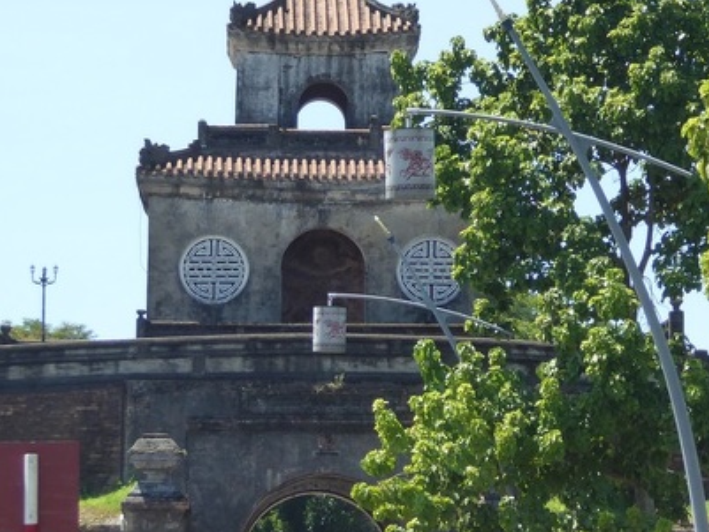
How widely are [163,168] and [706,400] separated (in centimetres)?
2124

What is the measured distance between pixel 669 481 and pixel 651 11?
7433mm

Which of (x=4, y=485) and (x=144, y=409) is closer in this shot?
(x=4, y=485)

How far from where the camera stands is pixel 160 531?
35.5m

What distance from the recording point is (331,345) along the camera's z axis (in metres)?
37.5

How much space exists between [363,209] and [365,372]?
10822mm

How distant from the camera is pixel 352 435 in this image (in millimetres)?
38952

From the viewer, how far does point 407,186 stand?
79.8ft

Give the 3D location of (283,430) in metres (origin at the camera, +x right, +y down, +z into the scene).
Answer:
(-1.35, 3.14, 38.83)

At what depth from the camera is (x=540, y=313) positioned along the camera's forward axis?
32.0 metres

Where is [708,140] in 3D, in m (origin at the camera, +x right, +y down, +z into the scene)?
(3.04, -1.08, 17.64)

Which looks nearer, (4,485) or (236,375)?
(4,485)

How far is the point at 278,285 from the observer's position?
1935 inches

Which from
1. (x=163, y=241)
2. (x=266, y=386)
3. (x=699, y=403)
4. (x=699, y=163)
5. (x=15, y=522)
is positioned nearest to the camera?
(x=15, y=522)

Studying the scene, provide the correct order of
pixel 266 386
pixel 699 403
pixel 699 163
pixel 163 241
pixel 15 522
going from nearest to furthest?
pixel 15 522 → pixel 699 163 → pixel 699 403 → pixel 266 386 → pixel 163 241

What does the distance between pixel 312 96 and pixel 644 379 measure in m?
24.6

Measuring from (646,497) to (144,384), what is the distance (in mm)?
11211

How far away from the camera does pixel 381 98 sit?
52.9 metres

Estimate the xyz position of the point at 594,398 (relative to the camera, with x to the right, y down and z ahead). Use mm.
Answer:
(3603, 1989, 30614)

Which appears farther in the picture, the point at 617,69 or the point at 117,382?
the point at 117,382

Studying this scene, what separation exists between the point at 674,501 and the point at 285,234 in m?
18.9

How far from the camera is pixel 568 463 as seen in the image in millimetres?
31866

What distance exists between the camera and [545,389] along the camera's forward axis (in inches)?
1218
